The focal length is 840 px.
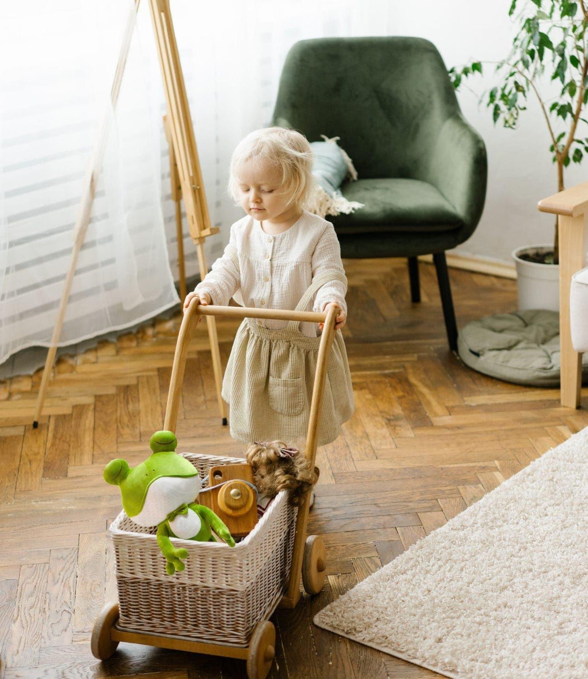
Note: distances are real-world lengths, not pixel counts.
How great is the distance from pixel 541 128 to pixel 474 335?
95cm

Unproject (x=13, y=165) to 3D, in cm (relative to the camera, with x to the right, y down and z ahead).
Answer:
(-80, -49, 239)

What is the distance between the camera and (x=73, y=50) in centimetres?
241

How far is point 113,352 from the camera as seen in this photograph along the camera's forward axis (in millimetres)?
2730

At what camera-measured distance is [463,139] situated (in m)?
2.58

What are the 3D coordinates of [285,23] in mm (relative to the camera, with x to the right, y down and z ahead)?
(-30, -1138, 3039)

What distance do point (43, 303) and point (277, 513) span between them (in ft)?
4.54

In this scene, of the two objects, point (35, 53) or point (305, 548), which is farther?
point (35, 53)

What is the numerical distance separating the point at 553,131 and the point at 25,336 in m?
2.01

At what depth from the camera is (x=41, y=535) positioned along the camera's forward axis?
185 cm

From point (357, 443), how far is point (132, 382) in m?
0.75

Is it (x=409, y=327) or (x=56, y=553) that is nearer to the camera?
(x=56, y=553)

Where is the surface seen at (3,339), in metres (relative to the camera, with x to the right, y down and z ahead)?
(-0.84, 0.00, 2.44)

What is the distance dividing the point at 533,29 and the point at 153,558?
1.97 m

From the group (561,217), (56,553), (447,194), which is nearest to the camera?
(56,553)

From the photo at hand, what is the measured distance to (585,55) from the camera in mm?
2586

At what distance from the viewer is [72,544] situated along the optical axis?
1821mm

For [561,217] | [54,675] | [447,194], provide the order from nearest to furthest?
[54,675], [561,217], [447,194]

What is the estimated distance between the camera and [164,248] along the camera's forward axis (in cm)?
275

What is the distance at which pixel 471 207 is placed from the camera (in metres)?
2.53

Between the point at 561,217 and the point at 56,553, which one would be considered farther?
the point at 561,217

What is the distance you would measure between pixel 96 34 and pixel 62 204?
501 millimetres

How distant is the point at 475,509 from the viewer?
189 cm
